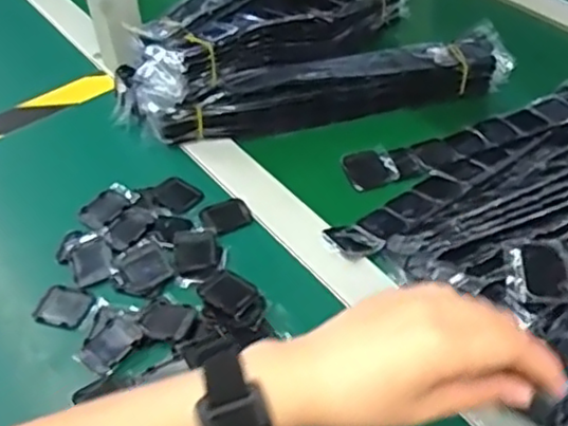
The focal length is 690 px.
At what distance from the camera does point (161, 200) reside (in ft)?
1.929

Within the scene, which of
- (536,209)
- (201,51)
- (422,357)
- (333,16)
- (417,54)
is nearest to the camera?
(422,357)

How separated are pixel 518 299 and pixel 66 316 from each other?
320 mm

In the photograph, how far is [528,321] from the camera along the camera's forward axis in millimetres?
433

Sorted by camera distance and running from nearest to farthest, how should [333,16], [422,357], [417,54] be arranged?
[422,357] < [417,54] < [333,16]

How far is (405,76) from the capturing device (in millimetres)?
649

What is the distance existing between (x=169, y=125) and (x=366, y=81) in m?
0.187

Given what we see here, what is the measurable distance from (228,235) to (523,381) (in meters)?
0.276

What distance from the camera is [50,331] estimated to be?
50.8 centimetres

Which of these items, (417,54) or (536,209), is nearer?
(536,209)

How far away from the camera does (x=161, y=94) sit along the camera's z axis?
0.603m

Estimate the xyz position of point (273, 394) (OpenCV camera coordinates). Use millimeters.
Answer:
(-5, 91, 348)

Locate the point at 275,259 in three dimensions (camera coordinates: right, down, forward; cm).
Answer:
(-0.6, 3.6, 53.8)

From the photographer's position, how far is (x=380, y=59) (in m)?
0.648

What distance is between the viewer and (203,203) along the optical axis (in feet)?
1.926

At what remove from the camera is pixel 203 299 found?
51.2cm

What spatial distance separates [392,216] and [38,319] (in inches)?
11.28

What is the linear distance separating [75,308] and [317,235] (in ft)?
0.626

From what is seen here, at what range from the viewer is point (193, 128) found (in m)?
0.633

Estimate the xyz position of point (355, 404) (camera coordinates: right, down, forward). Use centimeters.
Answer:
(3.6, 9.5, 34.4)

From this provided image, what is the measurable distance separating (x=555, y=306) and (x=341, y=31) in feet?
1.343

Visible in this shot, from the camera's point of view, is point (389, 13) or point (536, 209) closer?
point (536, 209)

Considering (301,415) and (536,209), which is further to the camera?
(536,209)
